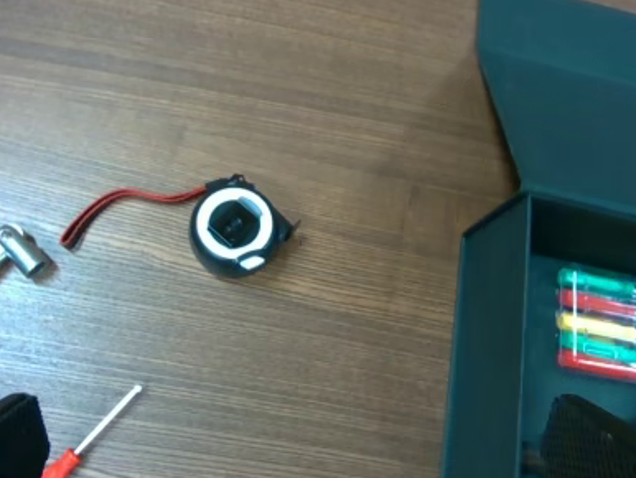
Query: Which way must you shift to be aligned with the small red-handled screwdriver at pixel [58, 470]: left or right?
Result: left
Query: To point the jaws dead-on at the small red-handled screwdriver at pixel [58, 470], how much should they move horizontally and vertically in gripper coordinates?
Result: left: 12.9 cm / down: 16.9 cm
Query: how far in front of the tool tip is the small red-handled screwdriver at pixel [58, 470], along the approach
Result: about 12.8 cm
